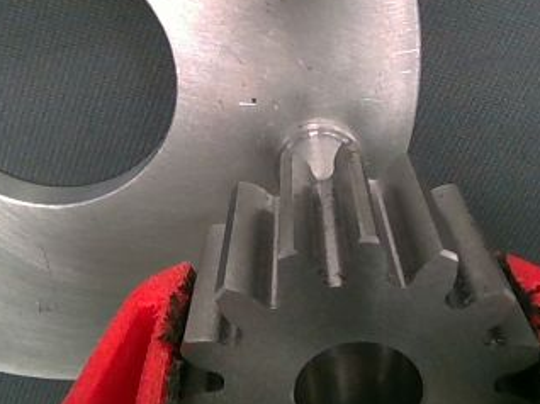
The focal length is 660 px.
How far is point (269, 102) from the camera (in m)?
0.11
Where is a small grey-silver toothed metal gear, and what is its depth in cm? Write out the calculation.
Position in the image: (357, 328)
Edge pixels: (187, 322), (527, 322)
Span in the image = 527 - 187 = 340 px
True span ≈ 4.0 cm
Distance from the camera = focal length · true span / span in the image = 660 · 4.0 / 340 = 7.8 cm
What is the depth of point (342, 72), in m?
0.11
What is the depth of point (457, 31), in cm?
11.6
